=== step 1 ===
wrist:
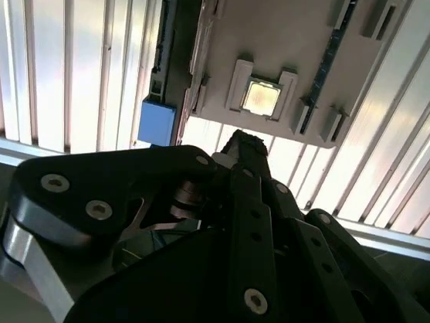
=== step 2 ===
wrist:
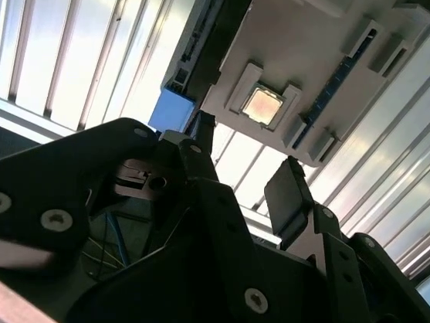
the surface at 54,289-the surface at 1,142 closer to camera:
The surface at 54,289
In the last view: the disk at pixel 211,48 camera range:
6.7 inches
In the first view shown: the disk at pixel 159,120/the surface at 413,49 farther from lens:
The surface at 413,49
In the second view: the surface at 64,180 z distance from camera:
3.1 inches
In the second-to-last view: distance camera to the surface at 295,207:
4.9 inches
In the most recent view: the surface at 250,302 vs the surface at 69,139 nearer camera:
The surface at 250,302
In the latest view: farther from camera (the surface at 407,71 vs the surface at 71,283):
The surface at 407,71
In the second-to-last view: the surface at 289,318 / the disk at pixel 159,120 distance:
5.6 inches
